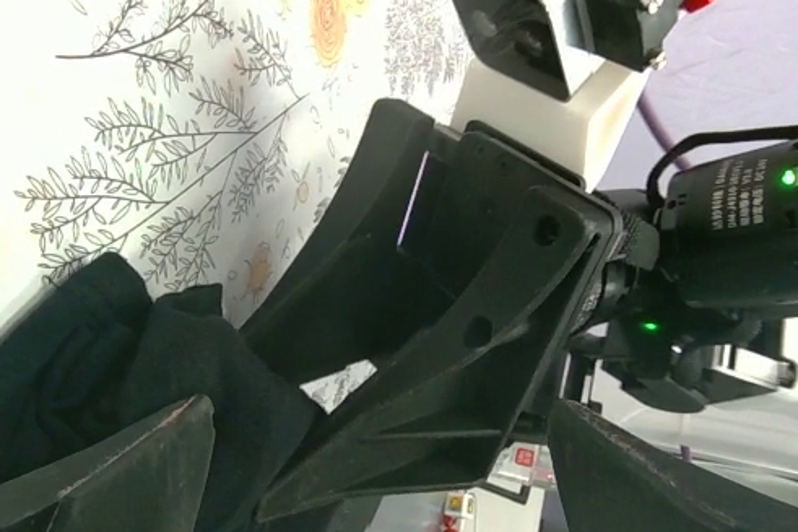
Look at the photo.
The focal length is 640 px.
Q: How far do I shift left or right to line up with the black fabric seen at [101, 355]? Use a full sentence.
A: To line the gripper up with the black fabric seen at [101, 355], it needs to move 7.0 centimeters to the left.
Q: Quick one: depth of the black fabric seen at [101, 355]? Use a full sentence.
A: The picture puts the black fabric seen at [101, 355] at a depth of 16.0 centimeters.
